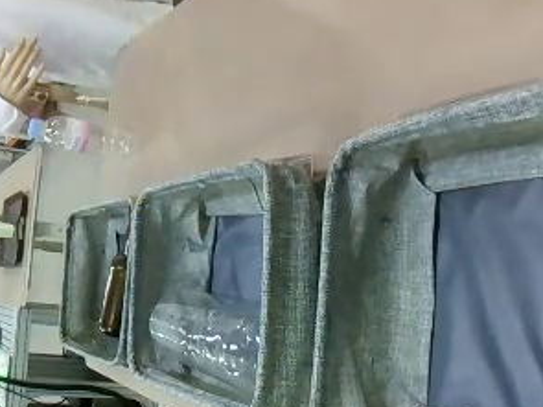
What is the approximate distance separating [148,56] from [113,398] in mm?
1762

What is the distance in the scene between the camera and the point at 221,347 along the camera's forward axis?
2.345ft

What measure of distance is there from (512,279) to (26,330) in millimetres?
2181

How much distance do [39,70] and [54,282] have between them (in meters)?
1.354

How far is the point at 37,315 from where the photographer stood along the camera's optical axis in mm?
2349

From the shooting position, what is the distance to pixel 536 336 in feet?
1.332

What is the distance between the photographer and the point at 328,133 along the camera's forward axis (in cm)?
64.4

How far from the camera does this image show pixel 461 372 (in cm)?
45.3

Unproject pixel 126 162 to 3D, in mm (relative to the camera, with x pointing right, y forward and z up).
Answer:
(-244, 1109, 71)

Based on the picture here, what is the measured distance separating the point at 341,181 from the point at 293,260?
0.278ft

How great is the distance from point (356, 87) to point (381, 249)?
17.8 centimetres

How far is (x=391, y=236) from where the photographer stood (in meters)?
0.515

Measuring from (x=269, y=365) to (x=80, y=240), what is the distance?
0.613 meters

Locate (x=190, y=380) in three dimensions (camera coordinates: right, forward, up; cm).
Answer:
(-8.9, 72.2, -19.7)

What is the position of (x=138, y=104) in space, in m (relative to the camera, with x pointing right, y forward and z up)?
(-0.219, 1.102, 0.170)

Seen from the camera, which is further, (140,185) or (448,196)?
(140,185)

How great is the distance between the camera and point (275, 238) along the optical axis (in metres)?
0.533

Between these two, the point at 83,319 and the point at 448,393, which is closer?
the point at 448,393

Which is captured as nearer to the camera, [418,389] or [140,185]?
[418,389]

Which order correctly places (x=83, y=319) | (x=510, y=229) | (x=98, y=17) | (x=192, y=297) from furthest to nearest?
(x=98, y=17) → (x=83, y=319) → (x=192, y=297) → (x=510, y=229)

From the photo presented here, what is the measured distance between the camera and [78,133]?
1082mm

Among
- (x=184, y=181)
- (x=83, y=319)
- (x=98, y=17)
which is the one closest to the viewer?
(x=184, y=181)

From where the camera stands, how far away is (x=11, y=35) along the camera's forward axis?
1149 mm
